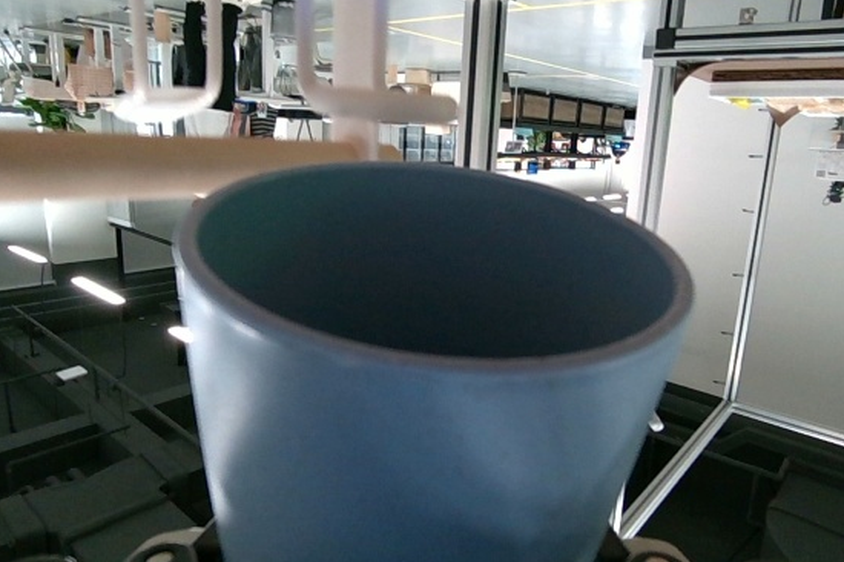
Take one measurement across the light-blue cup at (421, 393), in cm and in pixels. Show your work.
Real span: about 6.7 cm
Opposite edges: (194, 393), (659, 393)
Span in pixels = 659 - 194 = 465 px
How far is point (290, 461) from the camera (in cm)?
8.0
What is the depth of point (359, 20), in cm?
14.5
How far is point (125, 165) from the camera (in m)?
0.116
